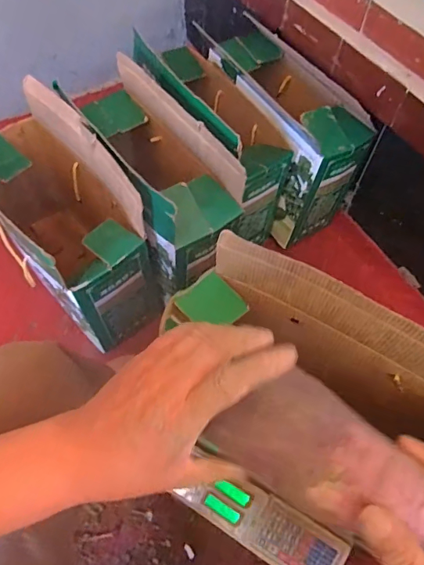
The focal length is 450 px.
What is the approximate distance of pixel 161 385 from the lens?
286 millimetres

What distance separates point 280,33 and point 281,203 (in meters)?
0.31

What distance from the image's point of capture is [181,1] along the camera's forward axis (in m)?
1.12

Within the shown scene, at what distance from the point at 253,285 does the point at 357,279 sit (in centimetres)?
51.8

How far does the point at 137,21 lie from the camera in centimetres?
111.4

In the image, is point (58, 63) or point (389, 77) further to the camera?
point (58, 63)

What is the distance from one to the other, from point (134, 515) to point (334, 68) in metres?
0.81

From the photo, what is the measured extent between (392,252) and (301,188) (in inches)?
9.37

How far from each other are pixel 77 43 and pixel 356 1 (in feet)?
2.25

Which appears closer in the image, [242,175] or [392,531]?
[392,531]

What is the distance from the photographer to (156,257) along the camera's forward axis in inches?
29.87

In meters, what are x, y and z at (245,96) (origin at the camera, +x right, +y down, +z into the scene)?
(0.062, -0.350, 0.844)

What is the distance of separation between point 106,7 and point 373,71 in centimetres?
68.8

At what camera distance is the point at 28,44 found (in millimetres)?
1011

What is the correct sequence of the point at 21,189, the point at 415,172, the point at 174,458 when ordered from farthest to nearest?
the point at 21,189 > the point at 415,172 > the point at 174,458

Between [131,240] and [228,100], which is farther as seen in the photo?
[228,100]

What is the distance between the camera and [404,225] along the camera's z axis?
877 millimetres

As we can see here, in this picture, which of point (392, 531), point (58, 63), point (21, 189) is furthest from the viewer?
point (58, 63)

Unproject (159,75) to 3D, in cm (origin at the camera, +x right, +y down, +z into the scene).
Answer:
(-8.9, -35.5, 76.2)

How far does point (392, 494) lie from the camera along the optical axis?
0.26 meters

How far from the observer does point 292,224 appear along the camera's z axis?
2.966ft

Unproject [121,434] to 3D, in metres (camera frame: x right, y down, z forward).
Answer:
(-0.054, 0.091, 0.274)

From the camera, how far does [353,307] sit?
1.529 ft
